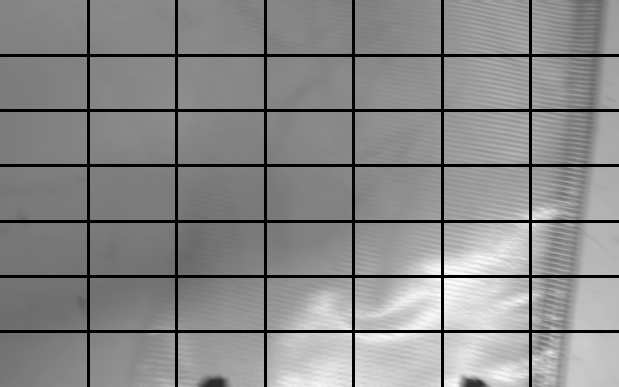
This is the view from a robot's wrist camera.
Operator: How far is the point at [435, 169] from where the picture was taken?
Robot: about 9.3 inches
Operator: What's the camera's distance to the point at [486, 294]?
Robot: about 9.0 inches
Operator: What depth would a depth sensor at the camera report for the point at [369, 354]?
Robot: about 9.1 inches
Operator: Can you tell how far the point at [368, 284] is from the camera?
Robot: about 9.2 inches
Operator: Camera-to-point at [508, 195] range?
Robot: about 9.1 inches
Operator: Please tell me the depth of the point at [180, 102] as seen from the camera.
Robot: about 10.0 inches
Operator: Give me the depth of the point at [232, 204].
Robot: about 9.7 inches
